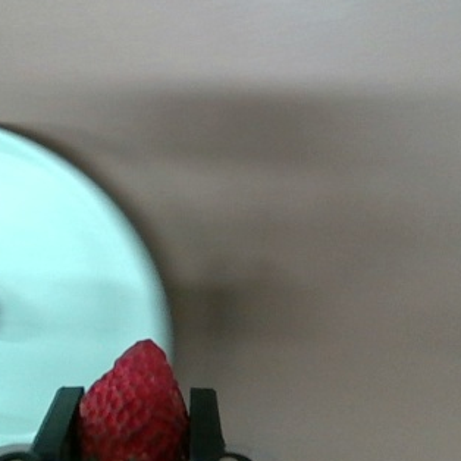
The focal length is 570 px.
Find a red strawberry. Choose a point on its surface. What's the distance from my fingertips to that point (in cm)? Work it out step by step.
Where the fingertips would meet: at (134, 421), depth: about 16.4 cm
Red strawberry: at (131, 413), depth: about 13.0 cm
Ahead = object depth - fingertip depth = 13.0 - 16.4 = -3.4 cm
Right of the fingertips: about 0.1 cm
Down from the fingertips: about -1.5 cm
Distance = sqrt(ahead^2 + right^2 + down^2) = sqrt((-3.4)^2 + 0.1^2 + (-1.5)^2) = 3.7 cm
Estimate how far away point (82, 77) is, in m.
0.243
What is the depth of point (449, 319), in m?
0.248
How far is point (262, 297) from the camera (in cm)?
25.9
